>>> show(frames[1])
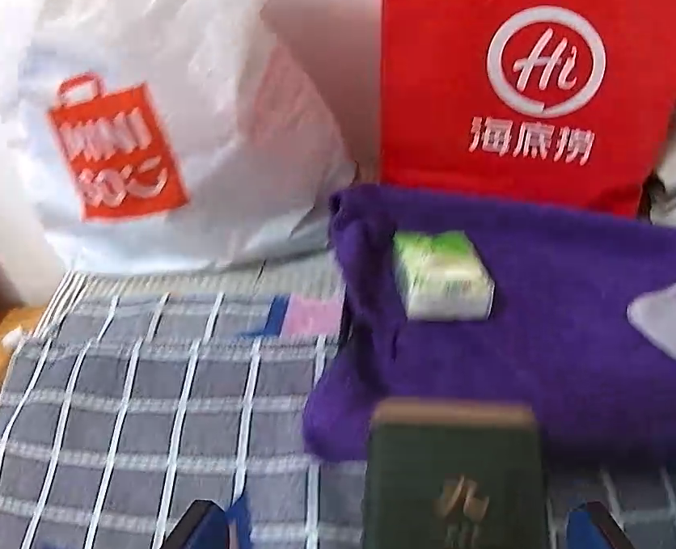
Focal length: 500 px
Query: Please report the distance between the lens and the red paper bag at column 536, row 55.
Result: 300 millimetres from the camera.
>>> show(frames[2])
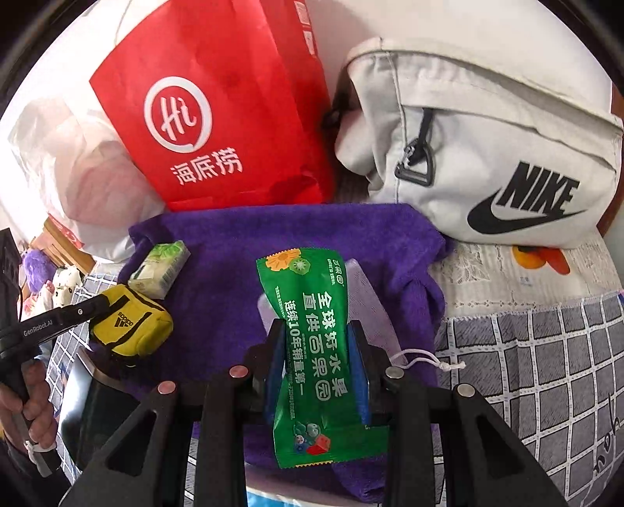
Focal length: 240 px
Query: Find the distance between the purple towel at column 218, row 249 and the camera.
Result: Roughly 254 millimetres.
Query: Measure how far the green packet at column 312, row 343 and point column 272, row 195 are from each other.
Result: ~164 millimetres
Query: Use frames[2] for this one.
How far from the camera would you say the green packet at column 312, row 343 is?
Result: Depth: 110 millimetres.
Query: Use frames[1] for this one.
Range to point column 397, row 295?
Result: Estimated at 335 millimetres.
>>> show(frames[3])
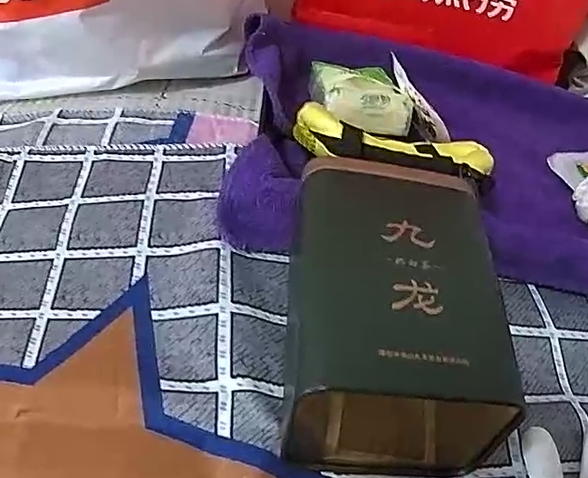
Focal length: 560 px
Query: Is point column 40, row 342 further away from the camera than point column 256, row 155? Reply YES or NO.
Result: NO
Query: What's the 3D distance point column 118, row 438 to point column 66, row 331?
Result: The distance is about 60 millimetres.
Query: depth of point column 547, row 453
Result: Maybe 200 millimetres.
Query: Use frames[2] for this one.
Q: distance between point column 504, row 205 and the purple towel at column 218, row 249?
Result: Looks like 283 millimetres.
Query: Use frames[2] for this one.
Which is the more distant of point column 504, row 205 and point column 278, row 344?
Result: Point column 504, row 205, by depth.
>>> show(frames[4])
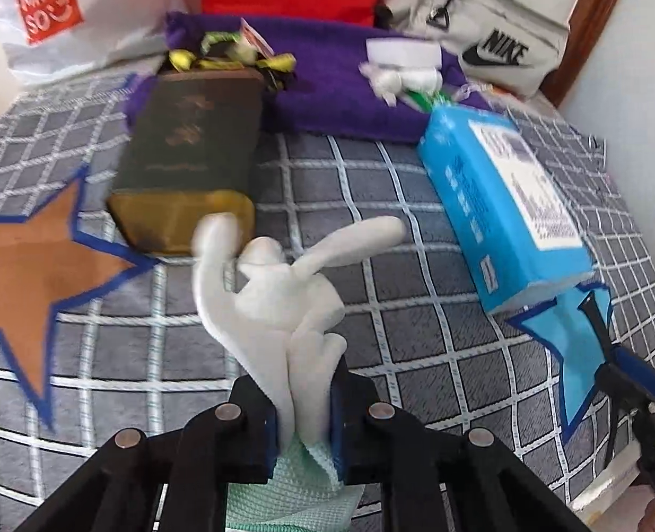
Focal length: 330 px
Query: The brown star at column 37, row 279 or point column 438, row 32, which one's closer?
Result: It looks like the brown star at column 37, row 279 is nearer.
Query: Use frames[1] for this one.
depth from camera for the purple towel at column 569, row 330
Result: About 318 millimetres from the camera.
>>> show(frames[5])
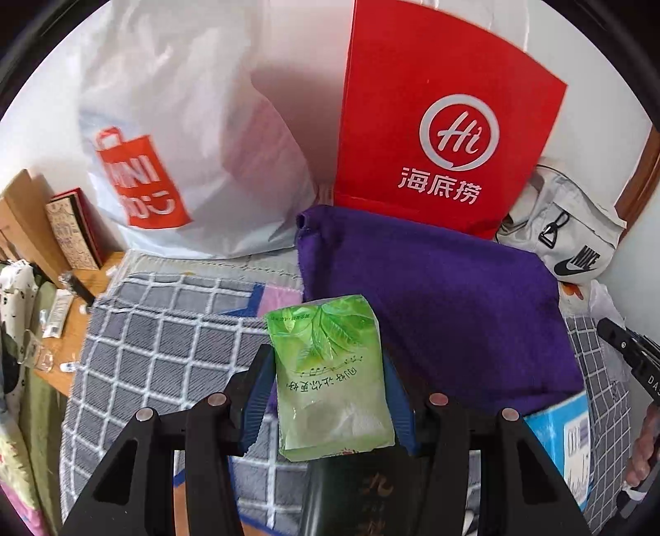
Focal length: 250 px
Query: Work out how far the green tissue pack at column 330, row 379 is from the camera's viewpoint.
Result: 105 millimetres.
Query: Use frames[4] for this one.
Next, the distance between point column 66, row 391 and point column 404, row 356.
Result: I'd say 197 millimetres.
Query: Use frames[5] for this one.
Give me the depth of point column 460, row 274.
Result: Around 278 millimetres.
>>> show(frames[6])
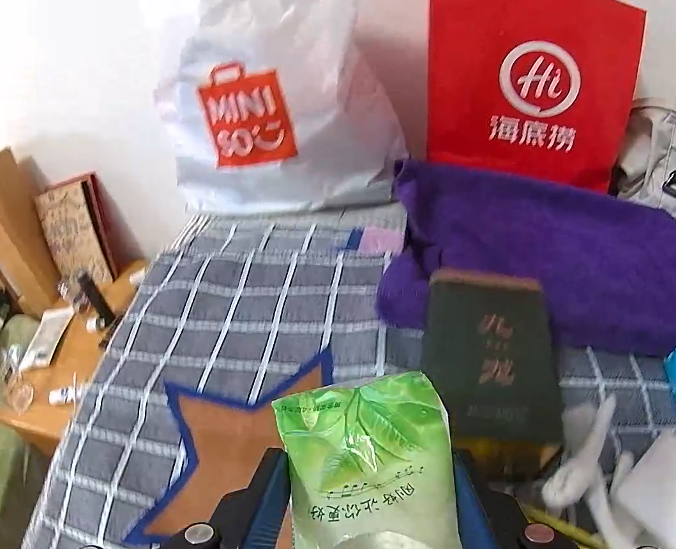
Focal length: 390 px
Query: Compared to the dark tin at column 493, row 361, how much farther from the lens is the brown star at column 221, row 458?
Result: The brown star at column 221, row 458 is farther by 30 millimetres.
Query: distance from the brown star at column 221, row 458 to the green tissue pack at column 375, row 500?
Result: Around 165 millimetres, point to point.
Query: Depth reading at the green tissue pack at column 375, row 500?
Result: 94 millimetres.
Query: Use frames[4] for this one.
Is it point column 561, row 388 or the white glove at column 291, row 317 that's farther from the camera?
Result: Point column 561, row 388 sits farther back.
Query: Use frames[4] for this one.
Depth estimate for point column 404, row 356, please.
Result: Close to 181 millimetres.
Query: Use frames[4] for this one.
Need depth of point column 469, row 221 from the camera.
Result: Approximately 213 millimetres.
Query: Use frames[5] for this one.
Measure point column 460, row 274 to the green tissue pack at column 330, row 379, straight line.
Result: Estimated: 243 millimetres.
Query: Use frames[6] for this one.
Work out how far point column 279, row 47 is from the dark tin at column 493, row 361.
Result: Just about 280 millimetres.
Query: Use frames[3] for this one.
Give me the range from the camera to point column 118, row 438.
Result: It's roughly 199 millimetres from the lens.
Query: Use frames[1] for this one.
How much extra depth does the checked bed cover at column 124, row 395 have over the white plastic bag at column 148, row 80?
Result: Roughly 54 millimetres farther from the camera.
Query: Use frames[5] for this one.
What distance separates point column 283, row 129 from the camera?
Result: Somewhere near 192 millimetres.
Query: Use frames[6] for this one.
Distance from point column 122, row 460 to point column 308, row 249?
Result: About 242 millimetres apart.
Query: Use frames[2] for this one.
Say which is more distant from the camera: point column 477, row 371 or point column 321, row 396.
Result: It's point column 477, row 371.
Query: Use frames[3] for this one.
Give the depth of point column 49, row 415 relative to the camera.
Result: I'd say 201 millimetres.
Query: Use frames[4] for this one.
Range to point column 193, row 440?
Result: Around 63 millimetres.
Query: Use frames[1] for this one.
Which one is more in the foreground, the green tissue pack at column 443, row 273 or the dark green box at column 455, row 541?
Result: Looks like the dark green box.
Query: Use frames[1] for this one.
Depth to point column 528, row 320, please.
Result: Around 325 millimetres.
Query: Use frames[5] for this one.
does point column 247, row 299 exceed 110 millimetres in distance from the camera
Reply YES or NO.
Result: YES
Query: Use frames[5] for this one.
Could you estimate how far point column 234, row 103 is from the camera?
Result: It's roughly 120 millimetres from the lens.
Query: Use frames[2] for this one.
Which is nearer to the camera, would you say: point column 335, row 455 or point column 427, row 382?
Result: It's point column 335, row 455.
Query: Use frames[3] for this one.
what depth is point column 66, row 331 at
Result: The depth is 232 millimetres.
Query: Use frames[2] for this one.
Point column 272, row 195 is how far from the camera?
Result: Roughly 228 millimetres from the viewpoint.
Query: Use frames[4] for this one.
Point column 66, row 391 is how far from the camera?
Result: Looks like 128 millimetres.
